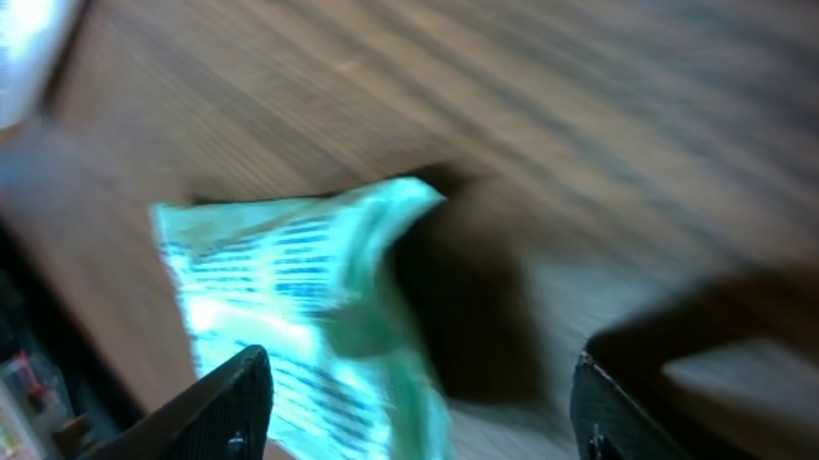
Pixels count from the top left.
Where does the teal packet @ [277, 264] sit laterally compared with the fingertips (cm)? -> left 3.1cm
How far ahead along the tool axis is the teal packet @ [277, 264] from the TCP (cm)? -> 1.9cm
